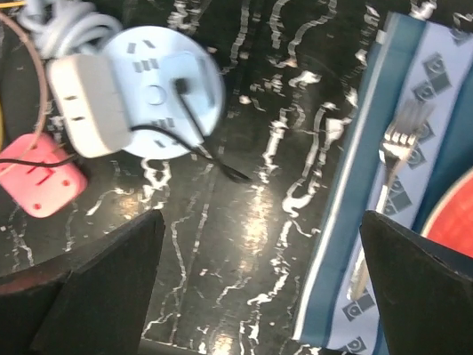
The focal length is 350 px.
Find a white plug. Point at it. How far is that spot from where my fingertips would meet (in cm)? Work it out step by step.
Where the fingertips would meet: at (261, 219), depth ~ 14.9 cm
White plug: at (81, 78), depth ~ 20.9 cm
Forward = object depth - fingertip depth = 20.9 - 14.9 = 6.0 cm
Right of the fingertips ~ -11.0 cm
Down from the fingertips ~ -7.7 cm
Straight-line distance = sqrt(forward**2 + right**2 + down**2) = sqrt(6.0**2 + (-11.0)**2 + (-7.7)**2) = 14.7 cm
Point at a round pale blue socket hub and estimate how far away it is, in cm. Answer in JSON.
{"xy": [150, 56], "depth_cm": 25.9}
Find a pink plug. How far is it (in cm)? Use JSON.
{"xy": [42, 189], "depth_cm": 29.9}
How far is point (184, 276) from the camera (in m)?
0.334
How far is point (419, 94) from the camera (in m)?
0.290
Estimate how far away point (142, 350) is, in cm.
35.8
